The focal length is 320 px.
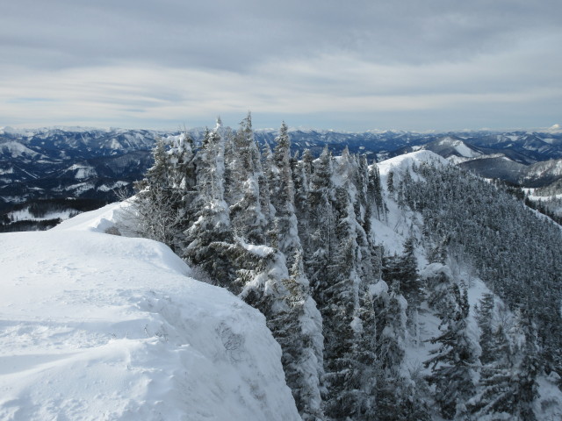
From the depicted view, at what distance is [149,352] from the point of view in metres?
7.07

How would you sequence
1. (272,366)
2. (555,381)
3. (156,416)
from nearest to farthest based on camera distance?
(156,416)
(272,366)
(555,381)

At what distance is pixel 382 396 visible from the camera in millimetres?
16297

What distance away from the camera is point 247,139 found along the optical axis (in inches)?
1163

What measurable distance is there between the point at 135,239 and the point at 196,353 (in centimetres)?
1305

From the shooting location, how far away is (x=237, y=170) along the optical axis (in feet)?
95.9

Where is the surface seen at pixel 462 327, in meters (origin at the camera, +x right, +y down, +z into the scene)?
(9.85, 6.37, 17.27)

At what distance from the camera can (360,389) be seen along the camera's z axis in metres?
15.4

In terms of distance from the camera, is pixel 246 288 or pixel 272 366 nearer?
pixel 272 366

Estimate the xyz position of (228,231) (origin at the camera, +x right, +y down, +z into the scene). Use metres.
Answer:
(-3.48, 1.37, 21.16)

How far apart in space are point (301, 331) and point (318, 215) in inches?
858

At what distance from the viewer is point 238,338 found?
1053 centimetres

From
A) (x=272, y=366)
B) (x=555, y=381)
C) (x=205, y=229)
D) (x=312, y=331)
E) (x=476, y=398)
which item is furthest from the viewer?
(x=555, y=381)

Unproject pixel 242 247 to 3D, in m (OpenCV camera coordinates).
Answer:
(-1.80, 1.76, 15.02)

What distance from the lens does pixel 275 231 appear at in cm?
1688

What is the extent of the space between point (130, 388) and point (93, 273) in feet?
27.3

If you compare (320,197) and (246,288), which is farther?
(320,197)

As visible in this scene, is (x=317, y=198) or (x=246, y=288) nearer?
(x=246, y=288)

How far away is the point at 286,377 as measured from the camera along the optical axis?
13391 mm

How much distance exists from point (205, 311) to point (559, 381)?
53.7m

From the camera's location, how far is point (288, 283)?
13.3 metres

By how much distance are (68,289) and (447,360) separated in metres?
19.2

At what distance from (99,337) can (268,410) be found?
5.39m
